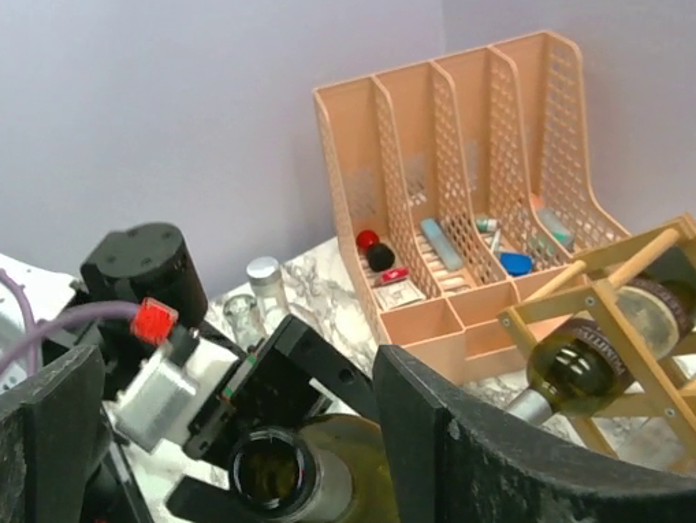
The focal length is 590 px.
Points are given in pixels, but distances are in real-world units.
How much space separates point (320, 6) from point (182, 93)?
0.240 metres

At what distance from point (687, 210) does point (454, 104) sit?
0.319m

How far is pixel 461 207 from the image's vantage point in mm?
888

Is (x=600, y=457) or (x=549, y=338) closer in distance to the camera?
(x=600, y=457)

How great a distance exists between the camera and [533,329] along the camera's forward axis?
64.5cm

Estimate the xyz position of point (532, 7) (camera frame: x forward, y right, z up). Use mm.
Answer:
(858, 246, 344)

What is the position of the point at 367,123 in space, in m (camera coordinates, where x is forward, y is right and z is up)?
(0.847, 0.023, 0.191)

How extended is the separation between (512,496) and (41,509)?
0.263 ft

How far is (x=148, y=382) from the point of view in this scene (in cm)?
27.0

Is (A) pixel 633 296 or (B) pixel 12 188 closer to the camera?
(A) pixel 633 296

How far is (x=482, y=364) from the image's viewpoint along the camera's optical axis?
720mm

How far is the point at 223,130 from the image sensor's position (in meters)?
0.856

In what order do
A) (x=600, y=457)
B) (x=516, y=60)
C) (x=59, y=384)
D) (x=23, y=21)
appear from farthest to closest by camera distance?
(x=516, y=60), (x=23, y=21), (x=59, y=384), (x=600, y=457)

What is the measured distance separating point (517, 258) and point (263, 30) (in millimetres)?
476

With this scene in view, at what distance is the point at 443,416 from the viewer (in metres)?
0.098

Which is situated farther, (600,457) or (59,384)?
(59,384)

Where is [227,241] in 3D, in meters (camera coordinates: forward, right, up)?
(0.940, -0.195, 0.032)

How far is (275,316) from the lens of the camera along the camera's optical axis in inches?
23.81

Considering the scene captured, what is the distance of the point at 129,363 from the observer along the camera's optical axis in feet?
1.301

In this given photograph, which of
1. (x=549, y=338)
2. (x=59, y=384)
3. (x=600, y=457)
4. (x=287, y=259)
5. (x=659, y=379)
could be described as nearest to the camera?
(x=600, y=457)

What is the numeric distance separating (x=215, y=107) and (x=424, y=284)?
1.251 feet

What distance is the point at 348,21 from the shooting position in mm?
904

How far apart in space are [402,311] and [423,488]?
0.618 metres
